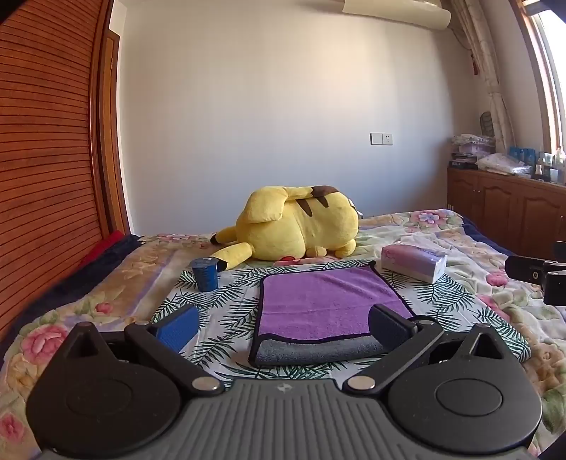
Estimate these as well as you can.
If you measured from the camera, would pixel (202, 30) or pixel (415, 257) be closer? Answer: Pixel (415, 257)
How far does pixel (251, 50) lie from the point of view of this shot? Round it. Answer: 1.4 metres
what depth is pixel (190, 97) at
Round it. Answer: 1.5 metres
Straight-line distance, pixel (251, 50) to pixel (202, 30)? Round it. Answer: 0.4 metres
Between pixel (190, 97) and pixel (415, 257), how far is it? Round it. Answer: 1.7 metres
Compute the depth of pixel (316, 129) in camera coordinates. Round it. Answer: 1.6 metres
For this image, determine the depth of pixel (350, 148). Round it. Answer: 1.7 metres
